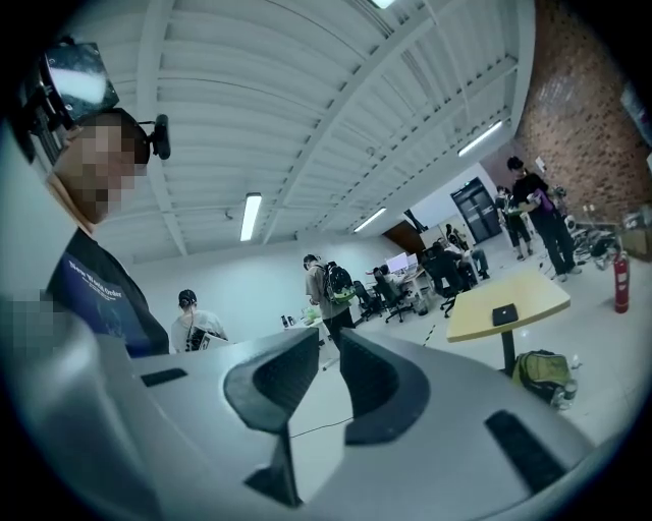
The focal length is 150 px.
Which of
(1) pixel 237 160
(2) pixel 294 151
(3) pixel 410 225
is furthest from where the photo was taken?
(3) pixel 410 225

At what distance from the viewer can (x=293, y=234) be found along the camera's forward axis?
14.280 feet

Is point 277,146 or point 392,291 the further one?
point 392,291

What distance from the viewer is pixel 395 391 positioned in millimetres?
71

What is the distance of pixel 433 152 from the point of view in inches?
105.44

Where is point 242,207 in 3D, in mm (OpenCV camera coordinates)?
(-1484, -894, 2426)

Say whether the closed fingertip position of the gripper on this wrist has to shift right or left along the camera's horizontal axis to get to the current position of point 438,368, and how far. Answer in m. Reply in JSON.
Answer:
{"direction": "right", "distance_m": 0.078}

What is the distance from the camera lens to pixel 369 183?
9.717 feet

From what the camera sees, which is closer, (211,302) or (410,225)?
(211,302)

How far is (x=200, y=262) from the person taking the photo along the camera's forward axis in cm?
274.3

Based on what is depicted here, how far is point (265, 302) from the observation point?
3172 millimetres

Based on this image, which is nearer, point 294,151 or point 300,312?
point 294,151

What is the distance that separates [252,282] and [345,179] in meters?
2.950

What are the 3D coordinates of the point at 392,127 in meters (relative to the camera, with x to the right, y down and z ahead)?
(1.003, -2.018, 1.852)

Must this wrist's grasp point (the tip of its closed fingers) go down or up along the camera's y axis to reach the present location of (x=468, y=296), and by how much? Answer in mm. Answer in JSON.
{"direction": "down", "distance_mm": 233}

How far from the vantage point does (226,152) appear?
1417 millimetres

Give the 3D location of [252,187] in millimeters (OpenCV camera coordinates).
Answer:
(-1183, -1102, 2148)

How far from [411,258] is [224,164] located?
4184 millimetres

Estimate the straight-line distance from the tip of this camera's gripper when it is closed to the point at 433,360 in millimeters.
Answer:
82

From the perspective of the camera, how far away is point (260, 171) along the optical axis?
193.0 centimetres

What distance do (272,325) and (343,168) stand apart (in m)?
3.427

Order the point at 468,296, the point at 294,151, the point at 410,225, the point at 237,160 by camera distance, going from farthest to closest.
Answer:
the point at 410,225 > the point at 294,151 > the point at 237,160 > the point at 468,296

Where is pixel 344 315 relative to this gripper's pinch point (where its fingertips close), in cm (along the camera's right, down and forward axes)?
(22.1, 67.5, 174.9)

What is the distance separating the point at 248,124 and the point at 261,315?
3254mm

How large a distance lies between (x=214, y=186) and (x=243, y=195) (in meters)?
0.512

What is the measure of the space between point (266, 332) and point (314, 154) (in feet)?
10.909

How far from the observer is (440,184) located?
3.574 m
